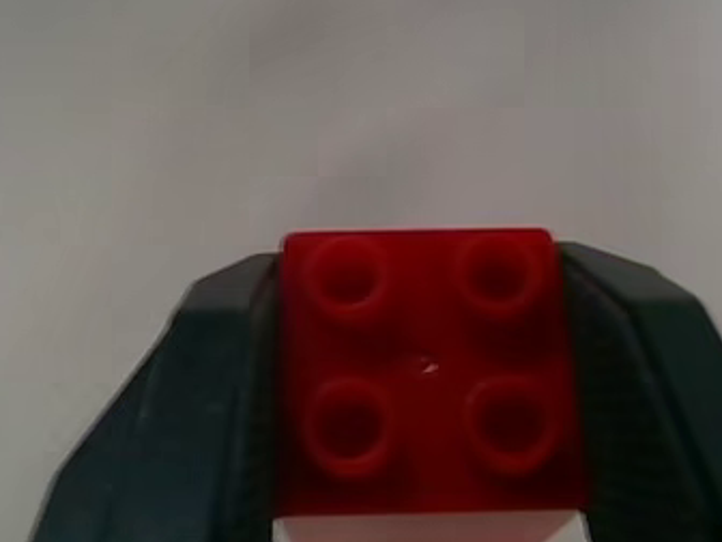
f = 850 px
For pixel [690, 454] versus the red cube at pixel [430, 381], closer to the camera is pixel [690, 454].
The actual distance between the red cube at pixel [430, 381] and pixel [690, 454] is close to 1 inch.
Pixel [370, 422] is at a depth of 3 inches.
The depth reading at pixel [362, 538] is 4 inches.
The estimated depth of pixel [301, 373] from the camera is 3 inches.
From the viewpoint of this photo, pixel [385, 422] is 3 inches away.
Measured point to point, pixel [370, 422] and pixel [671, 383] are 1 inch apart.
